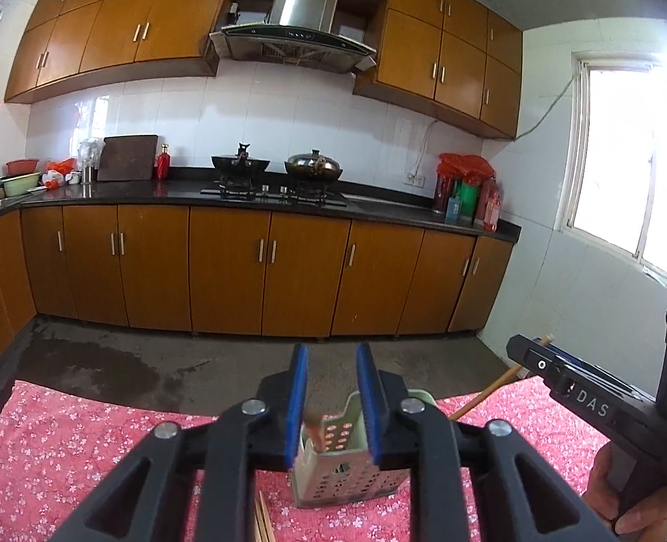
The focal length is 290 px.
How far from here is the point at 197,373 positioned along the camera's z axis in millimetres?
1201

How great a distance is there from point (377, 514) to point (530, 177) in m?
2.019

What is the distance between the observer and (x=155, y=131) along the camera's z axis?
1.426m

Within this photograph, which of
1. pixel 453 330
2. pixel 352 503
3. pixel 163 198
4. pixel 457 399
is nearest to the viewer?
pixel 352 503

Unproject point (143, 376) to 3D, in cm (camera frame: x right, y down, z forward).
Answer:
(-88.3, 48.2, 107.4)

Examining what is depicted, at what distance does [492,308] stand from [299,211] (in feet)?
4.953

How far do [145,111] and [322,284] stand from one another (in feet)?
5.194

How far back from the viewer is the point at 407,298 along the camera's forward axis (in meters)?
1.628

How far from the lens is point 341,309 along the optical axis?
5.102 ft

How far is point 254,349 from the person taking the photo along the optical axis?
1.465 meters

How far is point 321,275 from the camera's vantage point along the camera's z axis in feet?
4.734

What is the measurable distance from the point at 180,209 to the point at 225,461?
1313 millimetres

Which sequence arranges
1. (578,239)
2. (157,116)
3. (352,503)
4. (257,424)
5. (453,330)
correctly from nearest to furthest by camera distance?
(257,424), (352,503), (578,239), (157,116), (453,330)

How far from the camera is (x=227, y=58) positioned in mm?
1344

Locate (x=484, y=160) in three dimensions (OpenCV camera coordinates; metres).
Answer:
(1.122, -0.836, 1.851)

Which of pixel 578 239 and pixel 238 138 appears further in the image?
pixel 238 138

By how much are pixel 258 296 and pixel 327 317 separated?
0.391 m

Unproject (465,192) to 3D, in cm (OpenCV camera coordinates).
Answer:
(92.1, -55.2, 183.2)

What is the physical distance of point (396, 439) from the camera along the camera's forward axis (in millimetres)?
71

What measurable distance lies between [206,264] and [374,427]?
1346mm

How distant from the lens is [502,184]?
179.7 cm

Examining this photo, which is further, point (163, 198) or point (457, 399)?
point (163, 198)

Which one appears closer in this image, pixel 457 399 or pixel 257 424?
pixel 257 424
